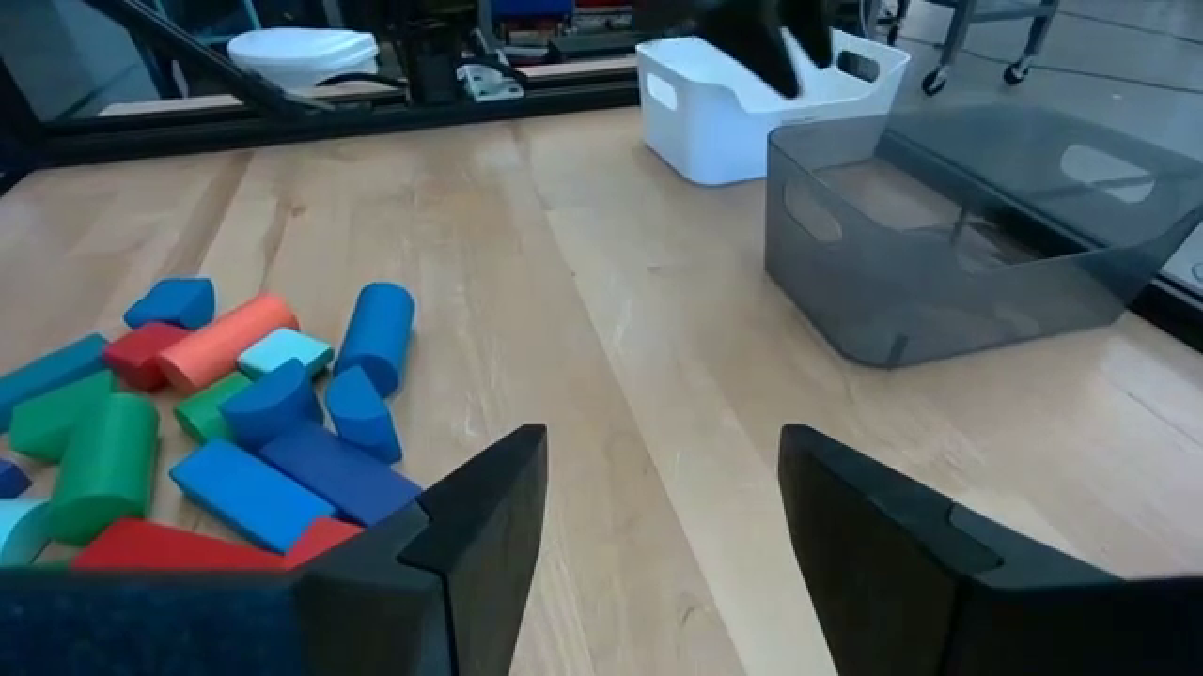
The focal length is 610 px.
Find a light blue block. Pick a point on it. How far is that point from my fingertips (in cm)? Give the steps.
Where the fingertips would meet: pixel (662, 444), depth ≈ 10.9 cm
Light blue block: pixel (286, 346), depth ≈ 30.8 cm
Forward = object depth - fingertip depth = 30.8 - 10.9 = 19.9 cm
Right of the fingertips ≈ -17.2 cm
Down from the fingertips ≈ -1.6 cm
Distance = √(forward² + right² + down²) = √(19.9² + (-17.2)² + (-1.6)²) = 26.4 cm
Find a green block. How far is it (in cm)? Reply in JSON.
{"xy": [47, 414], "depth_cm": 26.9}
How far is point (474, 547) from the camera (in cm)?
6.6
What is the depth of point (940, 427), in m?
0.283
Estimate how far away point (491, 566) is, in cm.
7.3
